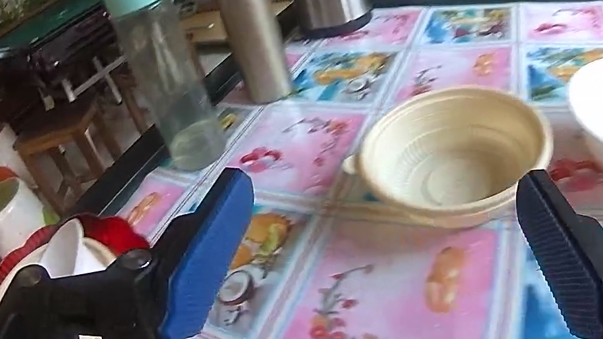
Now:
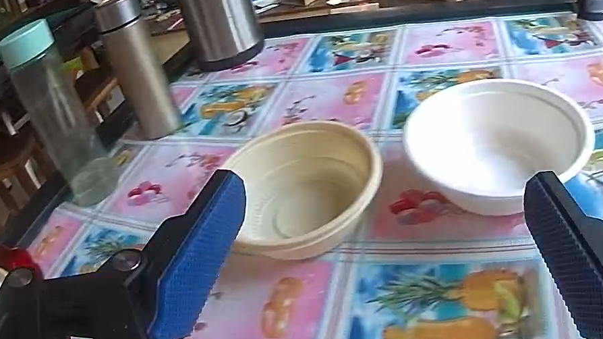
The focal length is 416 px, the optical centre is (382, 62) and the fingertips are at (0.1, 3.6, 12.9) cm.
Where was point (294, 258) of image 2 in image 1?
[455, 227]
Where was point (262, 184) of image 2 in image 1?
[409, 149]
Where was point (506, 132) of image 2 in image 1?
out of view
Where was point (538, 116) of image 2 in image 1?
out of view
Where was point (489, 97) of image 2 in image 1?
out of view
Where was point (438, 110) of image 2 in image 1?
[594, 81]
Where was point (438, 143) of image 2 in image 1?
[600, 112]
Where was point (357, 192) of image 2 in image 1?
[529, 157]
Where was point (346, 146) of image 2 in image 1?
[503, 113]
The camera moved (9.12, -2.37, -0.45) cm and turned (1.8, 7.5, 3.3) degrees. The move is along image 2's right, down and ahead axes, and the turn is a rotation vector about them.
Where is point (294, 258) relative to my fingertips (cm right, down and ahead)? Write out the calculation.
In image 1: (455, 227)
Lens distortion: too large to triangulate
Estimated depth ≈ 28.5 cm
Right of the camera ≈ -6.6 cm
Down from the camera ≈ 14.8 cm
Offset = (right, down, depth) - fingertips = (-6.6, 14.8, 28.5) - (0.1, 3.6, 12.9) = (-6.7, 11.2, 15.6) cm
Between the fingers? no
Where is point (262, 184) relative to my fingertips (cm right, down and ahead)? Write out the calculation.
In image 1: (409, 149)
Lens distortion: too large to triangulate
Estimated depth ≈ 35.9 cm
Right of the camera ≈ -11.0 cm
Down from the camera ≈ 11.1 cm
Offset = (right, down, depth) - fingertips = (-11.0, 11.1, 35.9) - (0.1, 3.6, 12.9) = (-11.1, 7.5, 23.0) cm
Between the fingers? no
